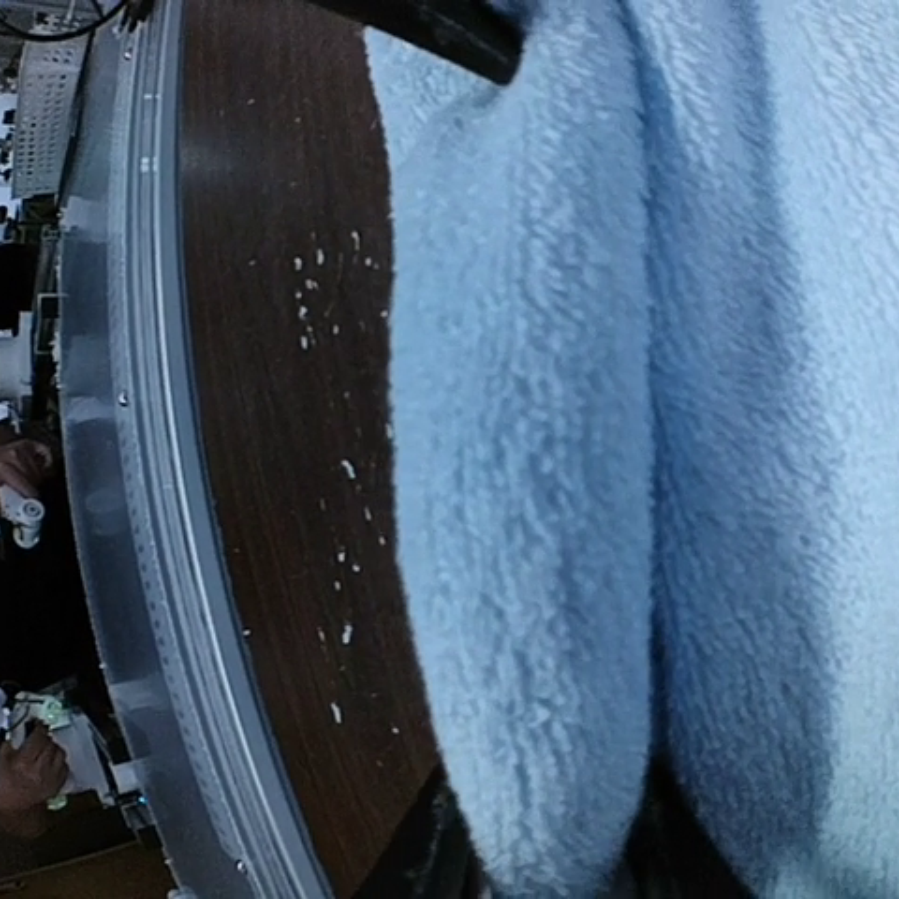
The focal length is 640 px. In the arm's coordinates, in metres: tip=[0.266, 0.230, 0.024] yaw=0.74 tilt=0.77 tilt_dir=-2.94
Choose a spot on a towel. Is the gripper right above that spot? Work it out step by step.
Towel: at (761, 304)
Spot straight below the gripper: (565, 774)
Gap right in the image ≈ 0.032 m
Gap up in the image ≈ 0.071 m
Image right, in the arm's axes = (cos(yaw), sin(yaw)) = (cos(0.74), sin(0.74)) = (0.738, 0.674)
Image up, in the arm's axes = (-sin(yaw), cos(yaw)) = (-0.674, 0.738)
Move = gap right × image right + gap up × image up = 0.032 × (0.738, 0.674) + 0.071 × (-0.674, 0.738) = (-0.024, 0.074) m
New position = tip + move = (0.266, 0.230) + (-0.024, 0.074) = (0.242, 0.304) m
Length of the move = √((-0.024)² + 0.074²) = 0.078 m
Lined up (within 0.02 m)? 0.078 ≥ 0.02, so no
